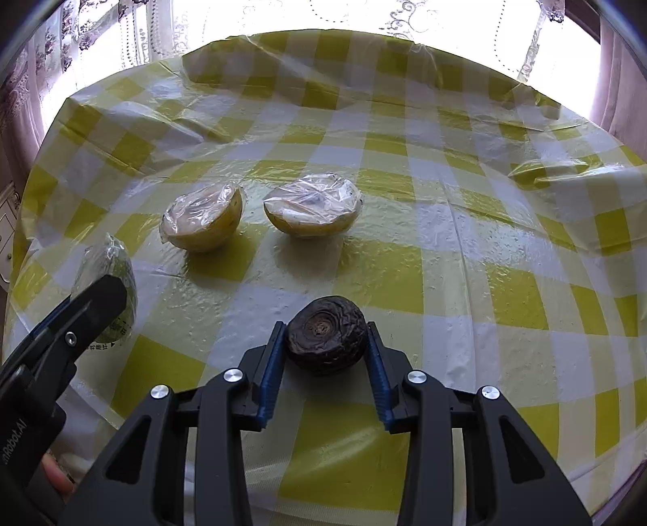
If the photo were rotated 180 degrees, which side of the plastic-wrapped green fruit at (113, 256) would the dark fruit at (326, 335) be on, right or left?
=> left
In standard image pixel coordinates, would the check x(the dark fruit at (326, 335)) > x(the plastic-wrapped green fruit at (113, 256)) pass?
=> yes
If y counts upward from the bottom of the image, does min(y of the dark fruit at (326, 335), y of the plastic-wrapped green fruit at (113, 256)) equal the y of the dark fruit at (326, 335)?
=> yes
